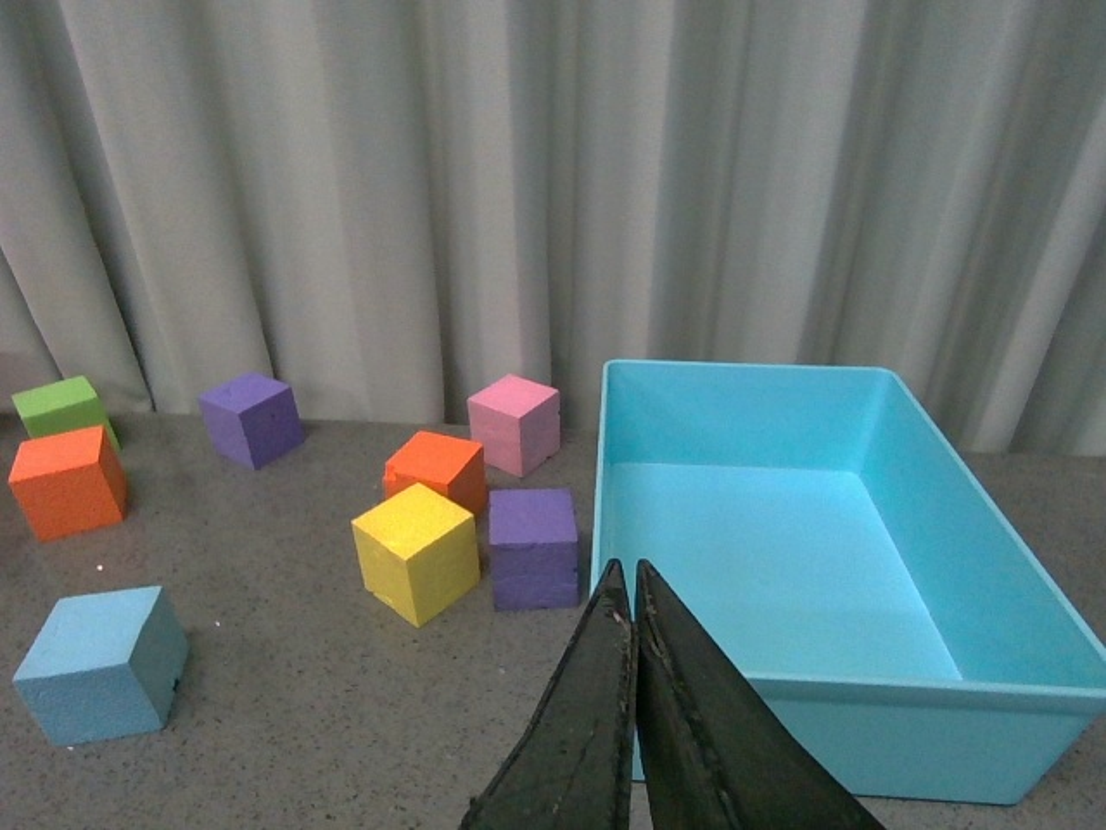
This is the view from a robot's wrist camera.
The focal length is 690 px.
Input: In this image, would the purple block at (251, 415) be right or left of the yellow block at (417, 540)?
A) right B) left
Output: B
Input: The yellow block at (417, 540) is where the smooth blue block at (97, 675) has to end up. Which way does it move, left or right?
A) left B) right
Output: B
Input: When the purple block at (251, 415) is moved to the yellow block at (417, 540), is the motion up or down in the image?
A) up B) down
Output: B
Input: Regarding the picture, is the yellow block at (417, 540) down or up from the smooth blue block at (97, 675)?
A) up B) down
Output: A
